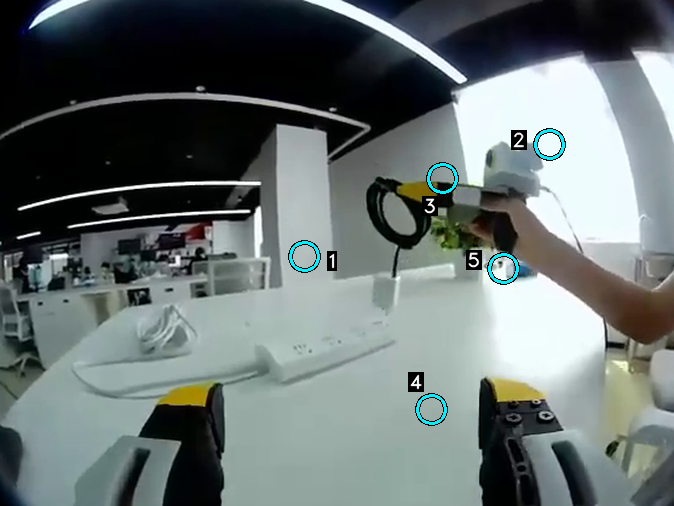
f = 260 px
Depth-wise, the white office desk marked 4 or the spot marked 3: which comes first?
the white office desk marked 4
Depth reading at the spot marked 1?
3.354 m
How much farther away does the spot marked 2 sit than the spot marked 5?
0.334 m
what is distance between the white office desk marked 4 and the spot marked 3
2.750 m
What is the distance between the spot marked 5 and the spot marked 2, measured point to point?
1.483 m
